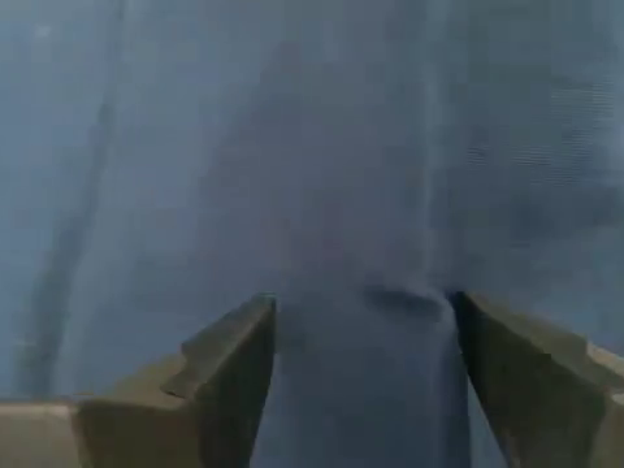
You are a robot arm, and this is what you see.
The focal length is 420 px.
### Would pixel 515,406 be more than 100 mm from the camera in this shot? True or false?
false

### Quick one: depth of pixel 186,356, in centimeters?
approx. 6.9 cm

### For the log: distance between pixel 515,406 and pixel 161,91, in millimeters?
approx. 136 mm

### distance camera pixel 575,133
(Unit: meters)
approx. 0.119 m

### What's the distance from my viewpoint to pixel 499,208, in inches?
approx. 4.6 in

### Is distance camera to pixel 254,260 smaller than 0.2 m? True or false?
true

